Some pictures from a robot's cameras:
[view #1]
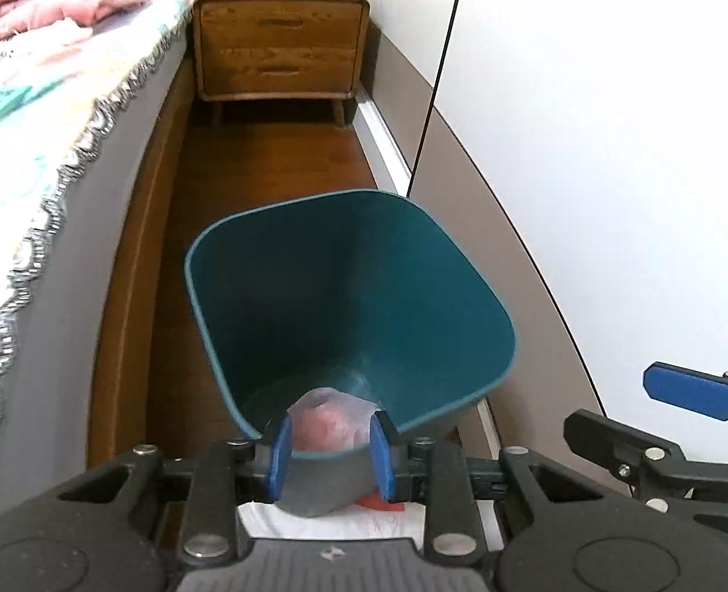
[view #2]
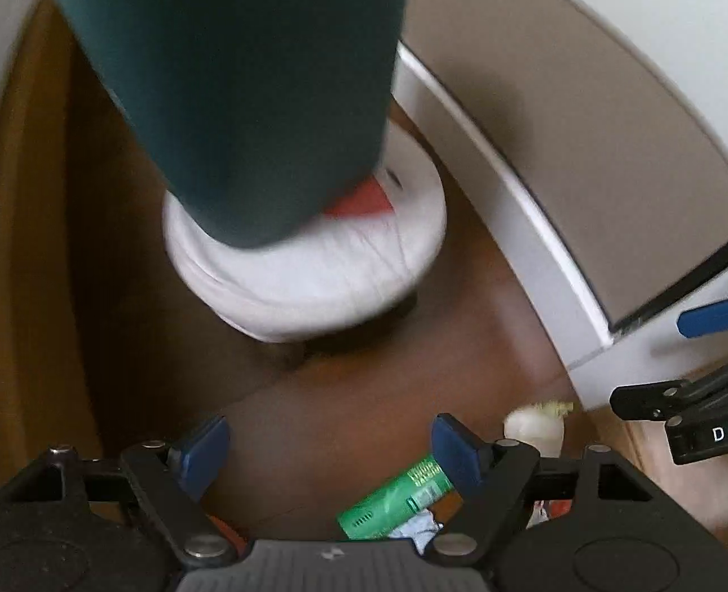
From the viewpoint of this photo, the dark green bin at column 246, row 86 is 212mm away.
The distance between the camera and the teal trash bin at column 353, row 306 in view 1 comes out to 493mm.
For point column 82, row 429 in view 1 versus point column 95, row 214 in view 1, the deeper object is point column 95, row 214 in view 1.
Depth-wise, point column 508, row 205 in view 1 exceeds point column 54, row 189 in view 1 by 254mm.
